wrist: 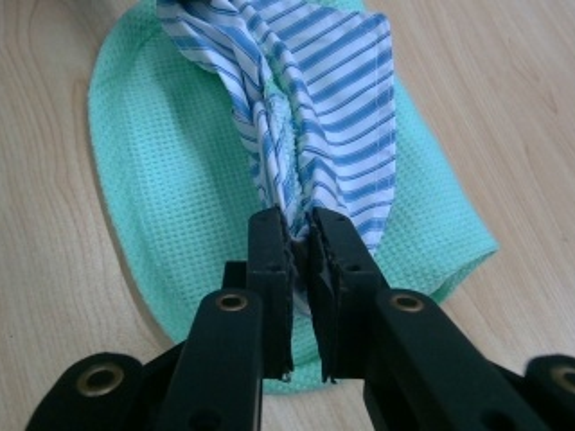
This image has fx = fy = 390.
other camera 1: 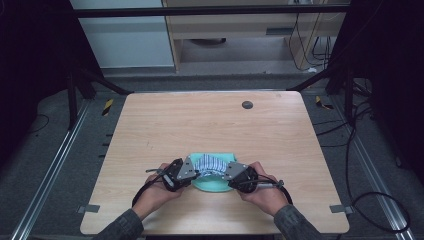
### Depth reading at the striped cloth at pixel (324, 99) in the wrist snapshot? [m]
Along the camera's viewing axis, the striped cloth at pixel (324, 99) in the wrist snapshot is 0.146 metres out.

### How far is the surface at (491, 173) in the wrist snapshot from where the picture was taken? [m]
Measured from the camera, the surface at (491, 173) in the wrist snapshot is 0.221 metres away.

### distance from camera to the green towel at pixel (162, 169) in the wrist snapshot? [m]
Looking through the camera, the green towel at pixel (162, 169) in the wrist snapshot is about 0.147 metres away.

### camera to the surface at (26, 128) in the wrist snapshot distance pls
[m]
Relative to the camera, the surface at (26, 128) in the wrist snapshot sits at a depth of 0.133 metres.

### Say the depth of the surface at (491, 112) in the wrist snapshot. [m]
The z-distance from the camera to the surface at (491, 112) in the wrist snapshot is 0.241 metres.

